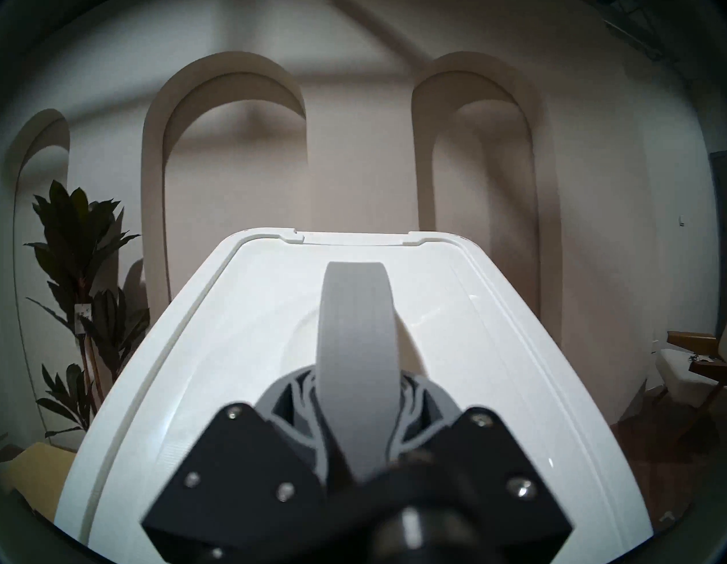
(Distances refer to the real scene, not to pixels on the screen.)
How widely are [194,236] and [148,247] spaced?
23.5 centimetres

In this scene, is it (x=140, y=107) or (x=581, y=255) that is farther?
(x=581, y=255)

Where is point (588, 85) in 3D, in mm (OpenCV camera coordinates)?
(1436, -1241, 1411)

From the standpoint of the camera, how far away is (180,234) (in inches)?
54.48

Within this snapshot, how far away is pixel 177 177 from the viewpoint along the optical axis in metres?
1.361

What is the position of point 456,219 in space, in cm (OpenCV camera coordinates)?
(52.7, -34.9, 155.5)

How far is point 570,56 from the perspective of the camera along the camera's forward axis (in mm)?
1391

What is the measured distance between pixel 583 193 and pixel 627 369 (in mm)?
1180

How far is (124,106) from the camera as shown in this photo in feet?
3.680

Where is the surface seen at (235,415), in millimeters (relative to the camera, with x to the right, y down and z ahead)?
(-36, 37, 73)

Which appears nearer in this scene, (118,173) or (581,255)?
(118,173)

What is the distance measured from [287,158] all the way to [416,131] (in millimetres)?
728

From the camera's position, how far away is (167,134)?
1.337 m

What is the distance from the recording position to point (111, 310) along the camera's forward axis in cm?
106.8

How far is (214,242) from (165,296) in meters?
0.386

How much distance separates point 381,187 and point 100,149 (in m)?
1.436

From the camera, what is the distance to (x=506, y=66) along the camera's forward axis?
53.52 inches

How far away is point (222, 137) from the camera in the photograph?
1376 millimetres

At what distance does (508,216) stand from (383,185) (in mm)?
816

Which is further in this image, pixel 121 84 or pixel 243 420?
pixel 121 84

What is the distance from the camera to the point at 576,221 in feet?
4.652
